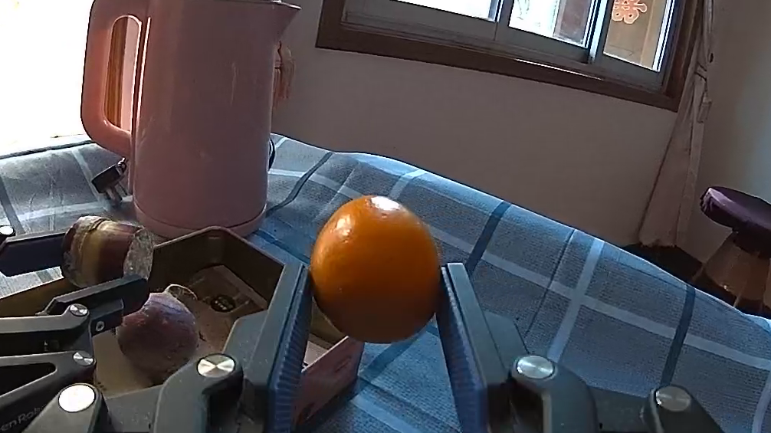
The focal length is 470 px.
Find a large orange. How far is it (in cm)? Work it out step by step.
Position in the image: (375, 269)
Endpoints: (374, 196), (374, 342)
Size in pixels = 342 − 196 = 146 px
True size ≈ 3.7 cm
Distance = focal length × true size ÷ size in pixels = 470 × 3.7 ÷ 146 = 11.9 cm
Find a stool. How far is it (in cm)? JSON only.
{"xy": [767, 234], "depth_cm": 134.6}
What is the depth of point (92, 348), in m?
0.14
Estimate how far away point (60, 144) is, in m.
0.46
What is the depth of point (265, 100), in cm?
42.0
